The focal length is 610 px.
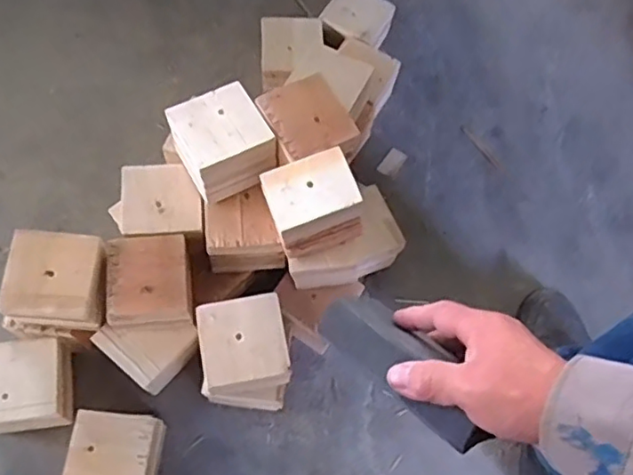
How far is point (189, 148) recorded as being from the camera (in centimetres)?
66.1

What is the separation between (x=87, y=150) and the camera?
893mm

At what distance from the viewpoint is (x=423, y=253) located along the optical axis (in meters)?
0.872

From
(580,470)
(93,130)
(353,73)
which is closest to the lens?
(580,470)

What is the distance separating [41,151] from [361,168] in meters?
0.475

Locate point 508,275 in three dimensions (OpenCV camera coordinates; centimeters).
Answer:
(27.5, 5.4, 86.6)

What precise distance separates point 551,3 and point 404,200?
0.455 metres

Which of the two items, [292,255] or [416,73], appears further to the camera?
[416,73]

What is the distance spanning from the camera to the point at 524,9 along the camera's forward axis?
3.406 ft

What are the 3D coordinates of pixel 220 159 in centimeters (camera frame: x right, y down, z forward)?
(-10.3, -8.3, 64.8)

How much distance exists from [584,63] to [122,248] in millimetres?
784

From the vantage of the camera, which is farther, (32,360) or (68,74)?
(68,74)

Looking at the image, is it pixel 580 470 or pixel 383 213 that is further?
pixel 383 213

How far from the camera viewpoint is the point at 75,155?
89.1 centimetres

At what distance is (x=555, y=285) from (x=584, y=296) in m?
0.041

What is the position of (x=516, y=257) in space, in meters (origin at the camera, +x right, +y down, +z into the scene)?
(0.288, 0.029, 0.875)

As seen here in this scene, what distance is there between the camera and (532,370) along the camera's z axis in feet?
1.243

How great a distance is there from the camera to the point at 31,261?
654 mm

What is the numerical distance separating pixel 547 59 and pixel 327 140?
530mm

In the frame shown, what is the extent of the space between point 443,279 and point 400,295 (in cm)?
7.1

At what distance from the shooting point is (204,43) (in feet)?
3.245

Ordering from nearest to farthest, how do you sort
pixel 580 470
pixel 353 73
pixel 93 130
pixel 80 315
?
pixel 580 470 → pixel 80 315 → pixel 353 73 → pixel 93 130

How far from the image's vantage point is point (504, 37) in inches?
40.54
